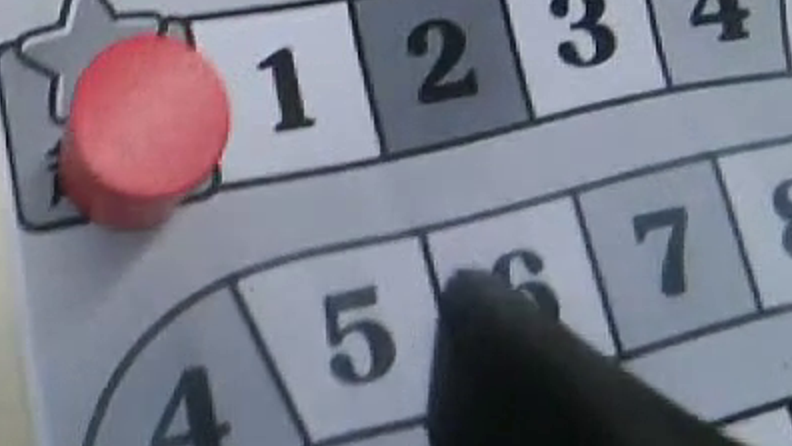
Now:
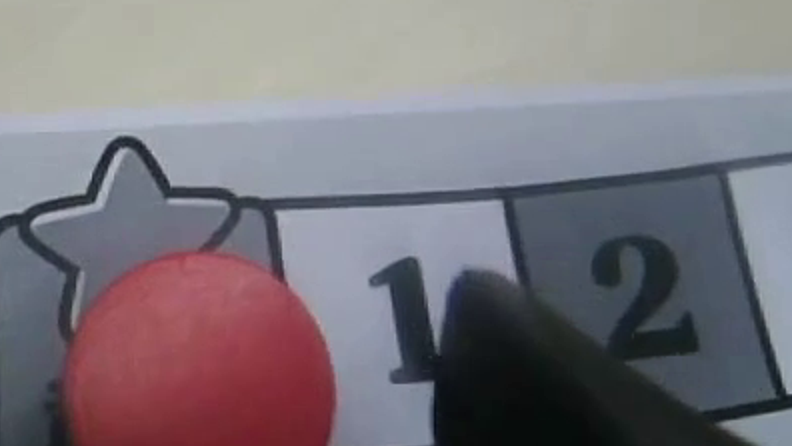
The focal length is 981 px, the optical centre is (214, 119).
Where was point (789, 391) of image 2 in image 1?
[537, 115]
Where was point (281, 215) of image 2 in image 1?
[195, 25]
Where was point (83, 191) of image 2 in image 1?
[55, 20]
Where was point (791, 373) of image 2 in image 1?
[539, 104]
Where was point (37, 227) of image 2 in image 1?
[26, 48]
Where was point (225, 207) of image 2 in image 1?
[156, 23]
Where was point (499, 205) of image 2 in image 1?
[344, 6]
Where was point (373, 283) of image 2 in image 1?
[260, 67]
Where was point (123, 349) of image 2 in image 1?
[103, 106]
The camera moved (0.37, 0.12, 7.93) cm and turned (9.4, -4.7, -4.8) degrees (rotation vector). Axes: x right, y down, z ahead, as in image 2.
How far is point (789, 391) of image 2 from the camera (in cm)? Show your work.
In image 1: (537, 115)
Lens distortion: too large to triangulate
Depth by eye: about 18.5 cm
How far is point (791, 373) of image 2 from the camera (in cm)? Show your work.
In image 1: (539, 104)
Lens distortion: too large to triangulate
Depth by eye: about 18.6 cm
